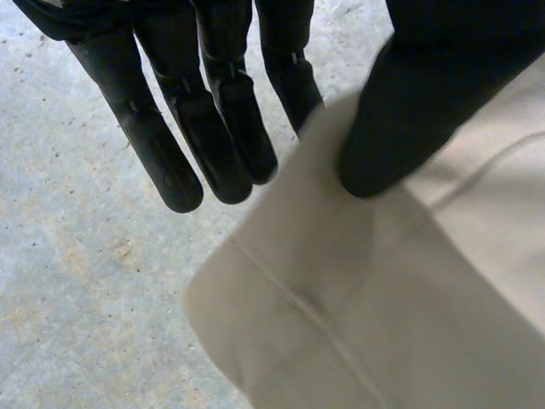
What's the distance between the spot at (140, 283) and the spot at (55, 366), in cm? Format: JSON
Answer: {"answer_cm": 13.7}
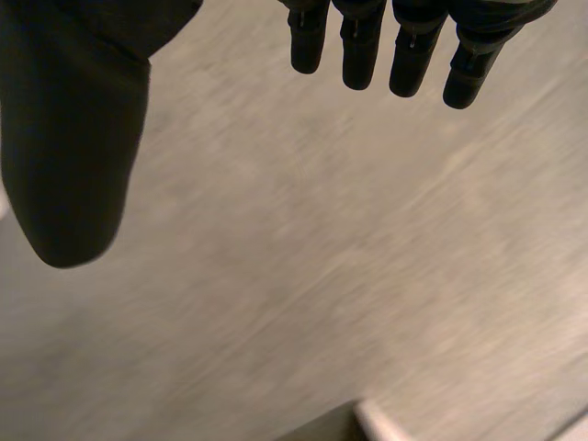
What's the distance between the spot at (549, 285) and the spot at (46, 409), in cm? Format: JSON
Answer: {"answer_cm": 138.8}
